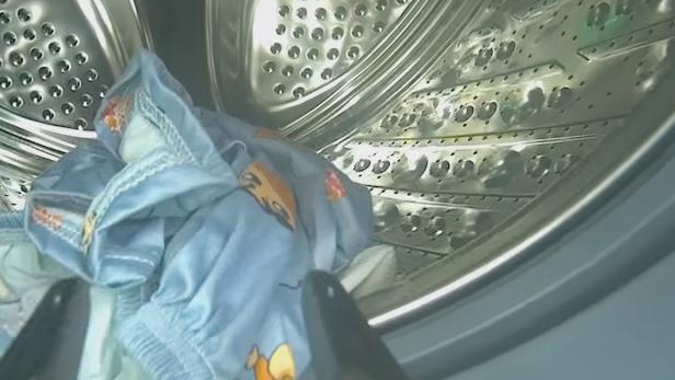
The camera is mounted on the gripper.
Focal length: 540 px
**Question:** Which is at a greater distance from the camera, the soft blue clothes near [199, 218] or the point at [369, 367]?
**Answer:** soft blue clothes near [199, 218]

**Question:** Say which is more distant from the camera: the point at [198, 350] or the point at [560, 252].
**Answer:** point at [560, 252]

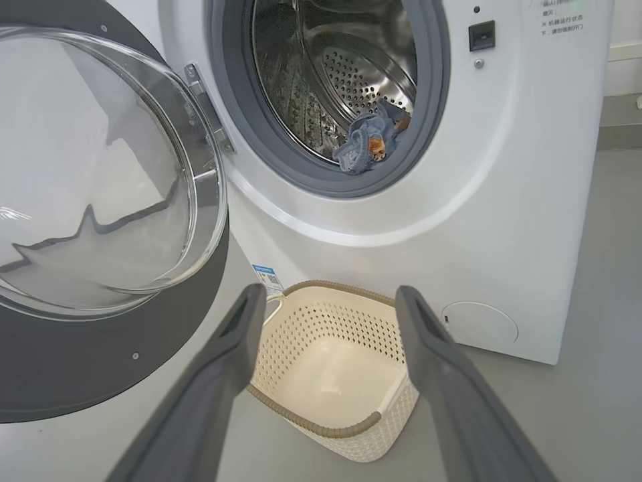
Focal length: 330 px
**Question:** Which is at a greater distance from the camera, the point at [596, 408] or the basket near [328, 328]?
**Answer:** basket near [328, 328]

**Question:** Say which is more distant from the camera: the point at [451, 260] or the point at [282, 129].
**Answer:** point at [282, 129]

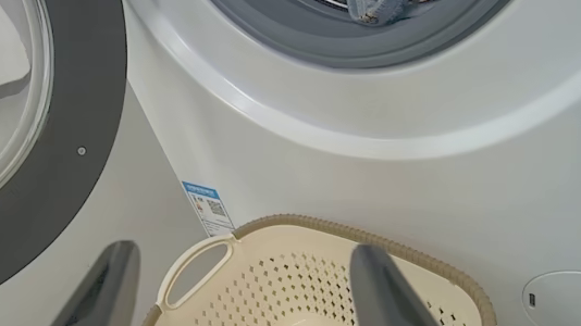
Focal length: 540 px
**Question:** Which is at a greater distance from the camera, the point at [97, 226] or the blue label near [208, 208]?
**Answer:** point at [97, 226]

